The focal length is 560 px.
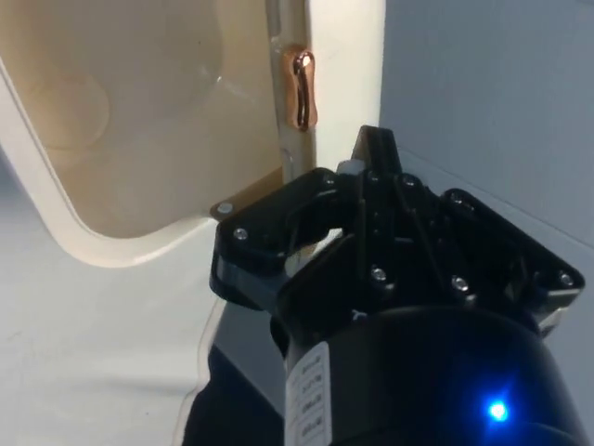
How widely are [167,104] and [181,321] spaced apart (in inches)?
11.70

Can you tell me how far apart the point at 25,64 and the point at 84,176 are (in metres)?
0.104

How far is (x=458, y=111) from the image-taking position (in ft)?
3.676

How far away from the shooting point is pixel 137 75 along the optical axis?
1.673 ft

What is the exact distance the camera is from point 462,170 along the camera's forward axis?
3.798ft

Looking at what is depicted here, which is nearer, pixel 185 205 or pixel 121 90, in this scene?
pixel 185 205

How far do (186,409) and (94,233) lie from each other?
0.501 metres

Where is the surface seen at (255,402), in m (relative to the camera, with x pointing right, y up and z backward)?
(-0.127, -0.499, -1.666)

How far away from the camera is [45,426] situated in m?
0.651

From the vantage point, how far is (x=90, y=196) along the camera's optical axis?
473 millimetres

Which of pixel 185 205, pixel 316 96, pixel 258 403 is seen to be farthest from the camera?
pixel 258 403

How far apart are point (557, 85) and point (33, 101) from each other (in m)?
0.840

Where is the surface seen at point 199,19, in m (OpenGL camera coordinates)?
(-0.092, 0.196, -0.523)

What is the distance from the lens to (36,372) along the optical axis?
1.984 ft

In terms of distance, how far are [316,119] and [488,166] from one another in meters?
0.903

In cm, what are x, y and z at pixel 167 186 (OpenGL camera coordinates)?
(-11.2, 4.0, -48.3)

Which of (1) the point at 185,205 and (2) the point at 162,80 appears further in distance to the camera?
(2) the point at 162,80

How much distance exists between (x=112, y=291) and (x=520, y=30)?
807 mm

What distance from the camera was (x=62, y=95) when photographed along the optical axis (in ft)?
1.557

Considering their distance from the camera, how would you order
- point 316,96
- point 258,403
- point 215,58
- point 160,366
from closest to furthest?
point 316,96, point 215,58, point 160,366, point 258,403

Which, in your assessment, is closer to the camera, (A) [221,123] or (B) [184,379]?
(A) [221,123]

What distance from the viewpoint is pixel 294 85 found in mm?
273

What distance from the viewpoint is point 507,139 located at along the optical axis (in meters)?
1.065
